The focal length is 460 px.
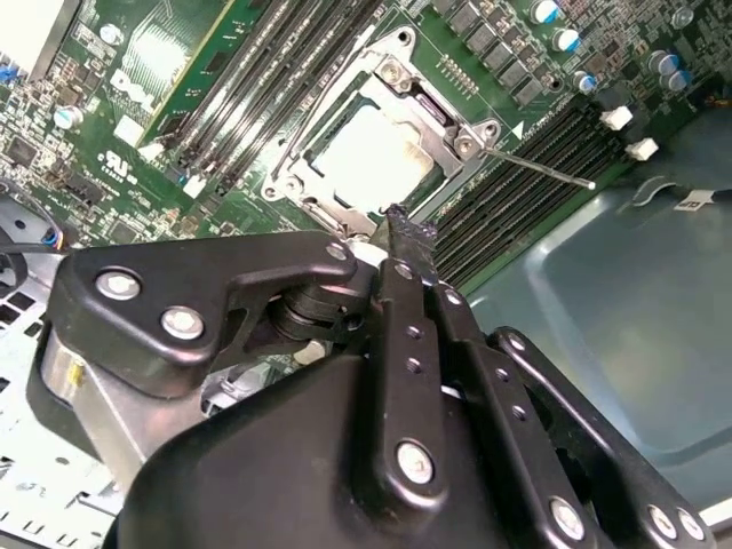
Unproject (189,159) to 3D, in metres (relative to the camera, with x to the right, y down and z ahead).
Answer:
(-0.080, -0.052, 0.208)

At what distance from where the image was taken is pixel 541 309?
20.9 cm

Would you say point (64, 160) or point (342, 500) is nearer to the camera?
point (342, 500)

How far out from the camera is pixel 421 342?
91mm

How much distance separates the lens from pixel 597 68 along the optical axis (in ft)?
0.621

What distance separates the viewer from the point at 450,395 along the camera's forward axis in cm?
9.2

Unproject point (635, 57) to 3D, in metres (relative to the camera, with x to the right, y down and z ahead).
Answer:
(0.115, -0.091, 0.190)

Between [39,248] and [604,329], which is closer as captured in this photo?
[604,329]

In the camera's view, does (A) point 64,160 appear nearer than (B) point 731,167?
No

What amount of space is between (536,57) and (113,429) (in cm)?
20.1

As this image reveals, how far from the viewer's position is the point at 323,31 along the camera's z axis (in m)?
0.186

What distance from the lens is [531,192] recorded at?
0.725ft

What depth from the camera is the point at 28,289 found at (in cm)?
27.4

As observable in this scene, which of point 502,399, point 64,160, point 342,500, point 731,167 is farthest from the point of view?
point 64,160

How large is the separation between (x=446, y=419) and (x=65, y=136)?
0.224 metres

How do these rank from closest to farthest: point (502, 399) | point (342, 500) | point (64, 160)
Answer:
point (342, 500) < point (502, 399) < point (64, 160)

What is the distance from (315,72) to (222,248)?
0.131m

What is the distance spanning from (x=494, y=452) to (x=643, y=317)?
123 mm

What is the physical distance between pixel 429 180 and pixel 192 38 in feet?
0.395

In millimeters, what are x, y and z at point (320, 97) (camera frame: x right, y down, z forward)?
(-19, -77, 200)

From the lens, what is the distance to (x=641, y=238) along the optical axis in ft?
0.624

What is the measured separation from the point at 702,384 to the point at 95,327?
0.162 metres

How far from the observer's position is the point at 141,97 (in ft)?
0.669
